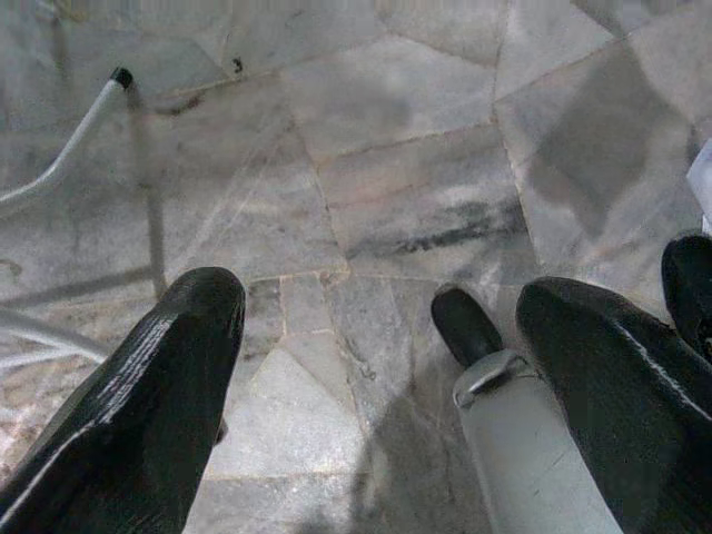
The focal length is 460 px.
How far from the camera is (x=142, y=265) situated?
0.735 metres

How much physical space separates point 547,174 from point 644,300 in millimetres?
220

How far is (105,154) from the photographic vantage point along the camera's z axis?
0.740 meters

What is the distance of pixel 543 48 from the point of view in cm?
63.5

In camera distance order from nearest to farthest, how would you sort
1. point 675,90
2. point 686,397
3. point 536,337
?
point 686,397 → point 536,337 → point 675,90

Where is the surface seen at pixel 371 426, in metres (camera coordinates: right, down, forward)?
(0.020, 0.237, 0.673)

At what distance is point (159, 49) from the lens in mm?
722

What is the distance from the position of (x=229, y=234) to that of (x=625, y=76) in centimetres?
62.2

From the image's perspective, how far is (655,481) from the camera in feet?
0.207

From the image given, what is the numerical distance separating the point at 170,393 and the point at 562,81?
0.709m

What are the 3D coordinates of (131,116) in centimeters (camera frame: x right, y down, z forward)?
(-37.0, -25.0, 73.1)

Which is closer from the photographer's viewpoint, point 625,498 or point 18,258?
point 625,498

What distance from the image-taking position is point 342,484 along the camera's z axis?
68.3cm

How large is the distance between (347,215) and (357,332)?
176 millimetres

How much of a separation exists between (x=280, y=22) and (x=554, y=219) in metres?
0.510

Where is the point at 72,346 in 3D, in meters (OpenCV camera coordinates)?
(-0.365, 0.100, 0.573)

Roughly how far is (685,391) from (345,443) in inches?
26.46

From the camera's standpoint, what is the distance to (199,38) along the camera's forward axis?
71.2cm

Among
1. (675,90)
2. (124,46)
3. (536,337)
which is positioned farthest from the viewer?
(124,46)

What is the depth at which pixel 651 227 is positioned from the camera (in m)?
0.615

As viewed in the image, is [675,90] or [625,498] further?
[675,90]

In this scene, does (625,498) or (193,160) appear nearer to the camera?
(625,498)

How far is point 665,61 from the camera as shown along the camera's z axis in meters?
0.613
